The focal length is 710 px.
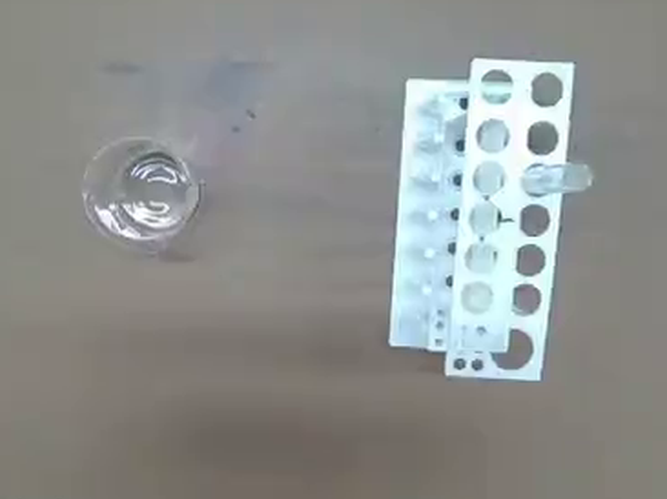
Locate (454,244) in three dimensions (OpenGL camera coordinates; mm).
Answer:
(99, 3, -592)

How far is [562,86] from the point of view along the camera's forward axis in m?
0.50

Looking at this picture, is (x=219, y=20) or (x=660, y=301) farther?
(x=660, y=301)

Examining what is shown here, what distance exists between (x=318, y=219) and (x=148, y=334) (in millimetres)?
173

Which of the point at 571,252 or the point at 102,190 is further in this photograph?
the point at 571,252

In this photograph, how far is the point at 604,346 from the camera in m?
0.61

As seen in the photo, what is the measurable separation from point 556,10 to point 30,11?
42.1 cm

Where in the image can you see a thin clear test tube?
[560,183]

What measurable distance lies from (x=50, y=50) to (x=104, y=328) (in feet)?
0.76

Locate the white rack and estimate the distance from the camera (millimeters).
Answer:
(487, 223), 501 millimeters

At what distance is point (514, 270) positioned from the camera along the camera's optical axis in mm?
502

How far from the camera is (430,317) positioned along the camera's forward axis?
595mm

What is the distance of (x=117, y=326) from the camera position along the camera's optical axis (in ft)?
1.92

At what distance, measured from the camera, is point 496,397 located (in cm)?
61.2

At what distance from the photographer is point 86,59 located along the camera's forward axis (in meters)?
0.57

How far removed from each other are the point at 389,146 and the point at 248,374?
22.3cm

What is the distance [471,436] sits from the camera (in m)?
0.61

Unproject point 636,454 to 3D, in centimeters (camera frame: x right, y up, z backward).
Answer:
(26.5, -18.0, -62.4)

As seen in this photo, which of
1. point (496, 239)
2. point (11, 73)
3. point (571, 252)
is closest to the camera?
point (496, 239)
